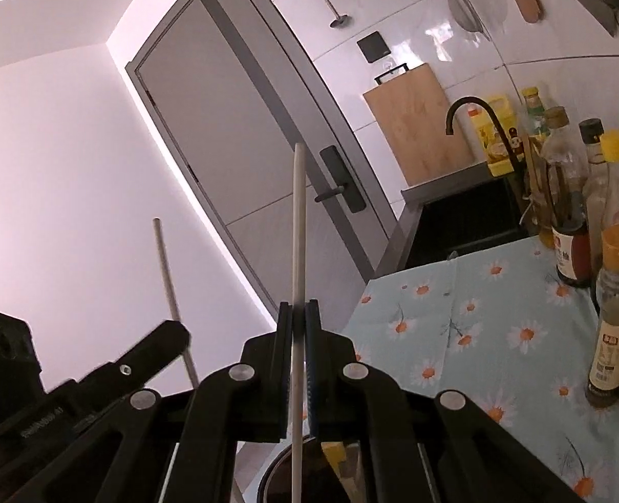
Question: i need the depth for the black faucet seen at (498, 123)
Tell me briefly.
Answer: 70.3 cm, roughly.

Question: which one closer to camera, point (290, 104) or the daisy-print tablecloth seen at (477, 319)? Answer in a sentence.
Answer: It's the daisy-print tablecloth seen at (477, 319).

Question: The black faucet seen at (498, 123) from point (234, 73), distance? Answer in a sentence.
Answer: It comes to 103.4 cm.

Question: Work out how far point (489, 207) is from the camera's viewpoint. Answer in a sentence.
Answer: The depth is 86.3 cm.

Question: What is the depth separation between point (478, 381) and point (360, 90), the farther of the two? Tell me briefly.
Answer: Something like 63.5 cm.

Question: Can you tell how far point (90, 305) is from the camera? Answer in a sentence.
Answer: It's 110.8 cm away.

